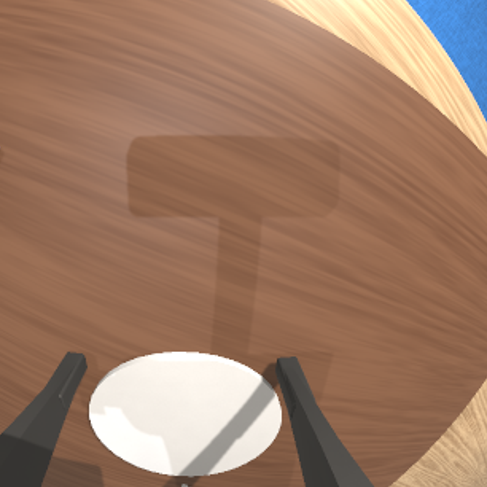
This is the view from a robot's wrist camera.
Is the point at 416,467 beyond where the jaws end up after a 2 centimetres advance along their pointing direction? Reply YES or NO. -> NO
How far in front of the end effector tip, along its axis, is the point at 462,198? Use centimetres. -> 0.6 centimetres forward.
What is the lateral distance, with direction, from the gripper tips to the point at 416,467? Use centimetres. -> I'd say 20.9 centimetres right.
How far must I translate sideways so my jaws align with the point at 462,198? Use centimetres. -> Just about 13.7 centimetres right.
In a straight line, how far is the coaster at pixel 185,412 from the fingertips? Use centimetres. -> roughly 2.9 centimetres
